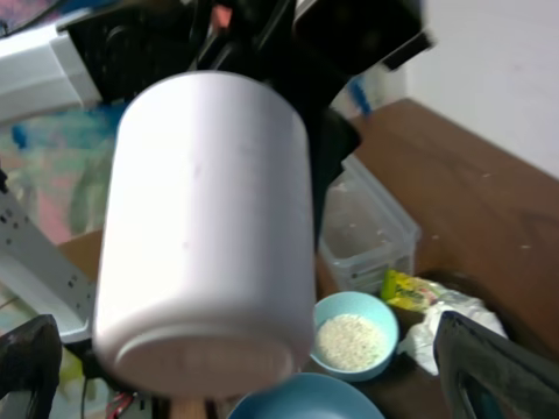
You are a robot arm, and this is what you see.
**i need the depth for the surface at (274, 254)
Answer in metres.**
0.098

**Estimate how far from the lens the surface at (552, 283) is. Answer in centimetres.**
53.2

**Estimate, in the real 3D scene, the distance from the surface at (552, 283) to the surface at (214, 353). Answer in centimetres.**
58.6

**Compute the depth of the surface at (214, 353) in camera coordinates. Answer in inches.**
3.6

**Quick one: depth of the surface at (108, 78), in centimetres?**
24.0

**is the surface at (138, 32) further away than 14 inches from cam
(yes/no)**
No

